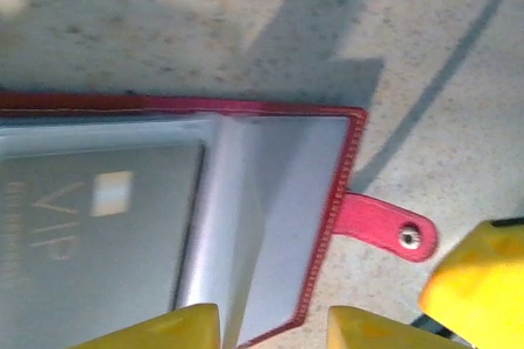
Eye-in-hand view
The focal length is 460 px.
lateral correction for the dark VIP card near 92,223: left
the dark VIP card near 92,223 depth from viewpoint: 4 in
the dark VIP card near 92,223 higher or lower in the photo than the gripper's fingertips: higher
